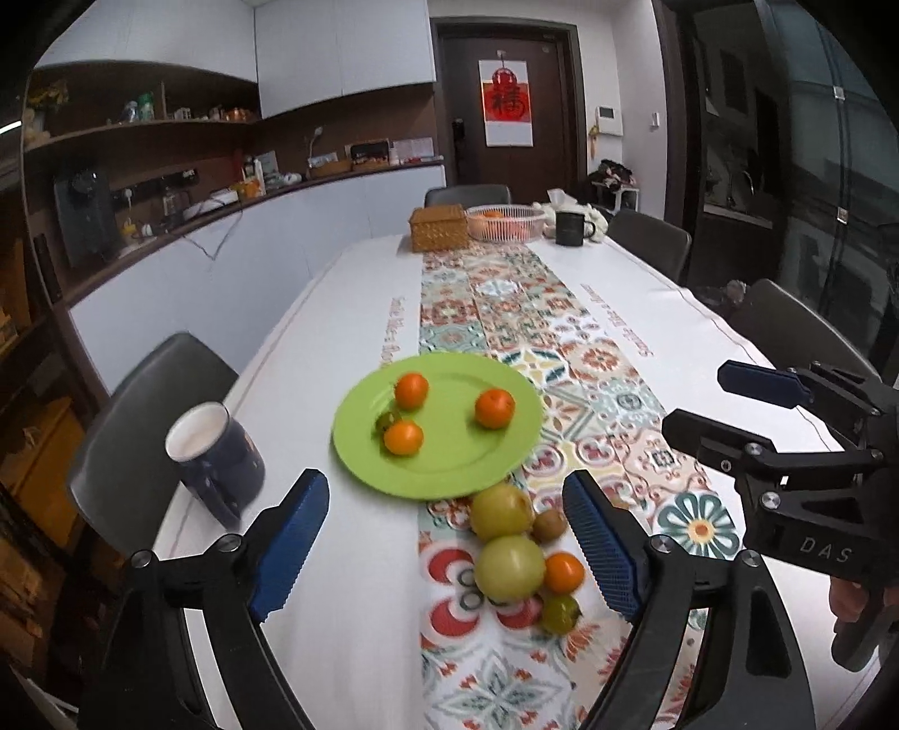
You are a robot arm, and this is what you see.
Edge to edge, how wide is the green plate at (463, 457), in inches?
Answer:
9 inches
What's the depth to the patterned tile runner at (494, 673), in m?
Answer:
0.17 metres
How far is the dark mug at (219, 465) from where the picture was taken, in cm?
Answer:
26 centimetres
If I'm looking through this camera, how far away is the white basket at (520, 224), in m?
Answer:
0.90 metres
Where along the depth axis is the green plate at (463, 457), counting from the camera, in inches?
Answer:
13 inches
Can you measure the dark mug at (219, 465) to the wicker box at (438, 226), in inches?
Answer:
32 inches
